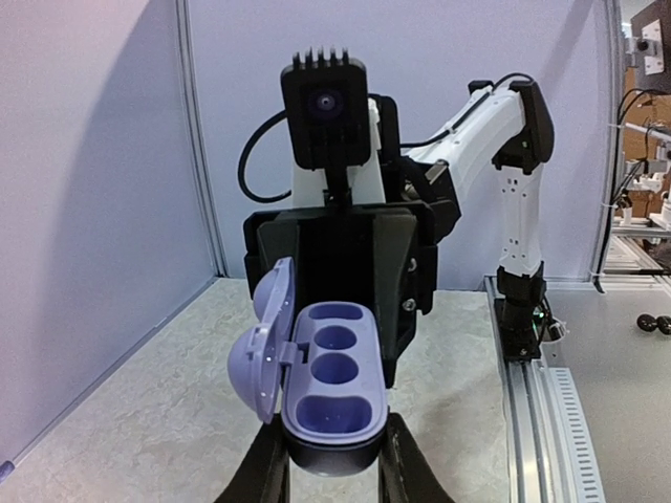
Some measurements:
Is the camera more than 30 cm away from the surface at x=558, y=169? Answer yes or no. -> yes
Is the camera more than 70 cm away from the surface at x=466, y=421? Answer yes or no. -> no
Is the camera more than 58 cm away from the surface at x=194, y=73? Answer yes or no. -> yes
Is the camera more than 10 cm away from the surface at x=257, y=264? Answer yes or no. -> yes
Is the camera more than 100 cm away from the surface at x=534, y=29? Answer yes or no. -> no
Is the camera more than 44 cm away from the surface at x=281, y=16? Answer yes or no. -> yes
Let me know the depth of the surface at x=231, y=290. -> It's 88.8 cm away.
